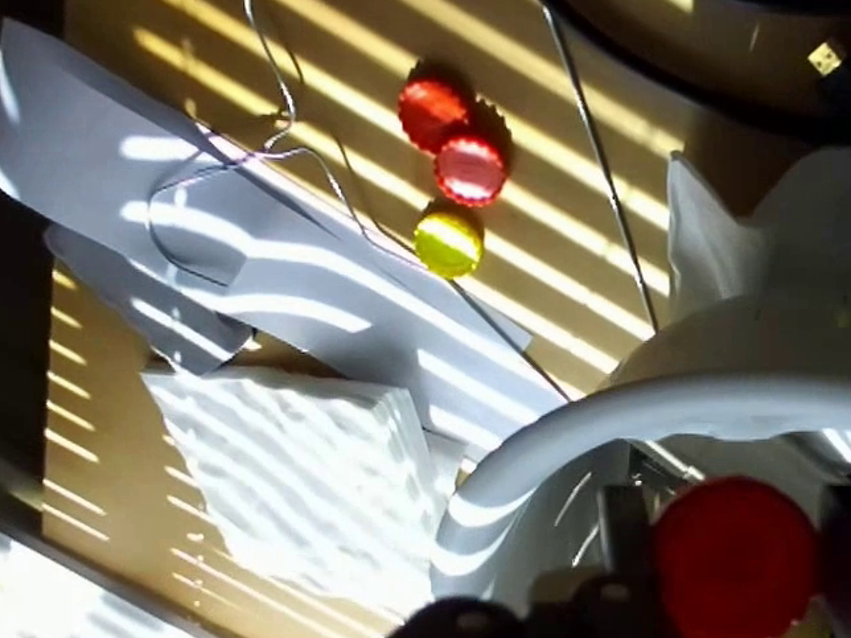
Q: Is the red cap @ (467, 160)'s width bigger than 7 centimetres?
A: No
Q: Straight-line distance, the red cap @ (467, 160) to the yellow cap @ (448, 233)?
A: 4 centimetres
